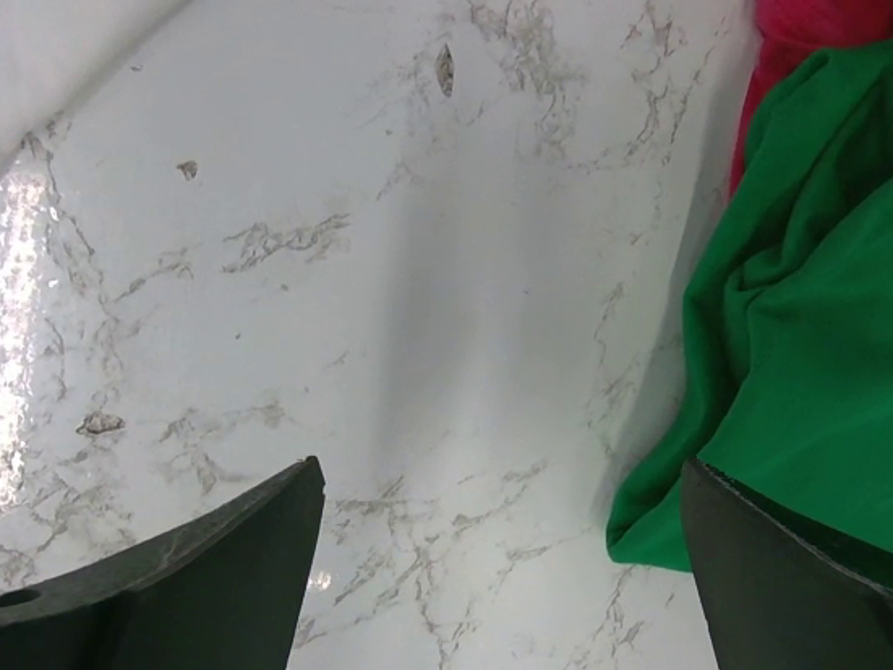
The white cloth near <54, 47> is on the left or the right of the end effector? left
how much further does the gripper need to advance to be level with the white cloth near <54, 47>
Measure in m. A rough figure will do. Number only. 0.10
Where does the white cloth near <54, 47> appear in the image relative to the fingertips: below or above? above
